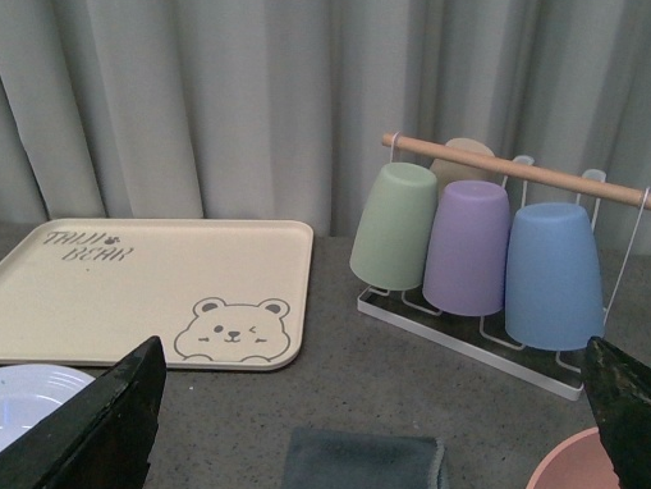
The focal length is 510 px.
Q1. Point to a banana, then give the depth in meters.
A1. No banana in this image.

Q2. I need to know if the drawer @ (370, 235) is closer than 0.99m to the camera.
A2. Not visible.

Q3. Depth check: which is nearer the camera, the spot at (85, 359) or the spot at (258, 470)?
A3. The spot at (258, 470).

Q4. If you stretched a string from the spot at (455, 105) straight to the spot at (154, 127), how long would it be in meters? No need to be exact.
A4. ~0.37m.

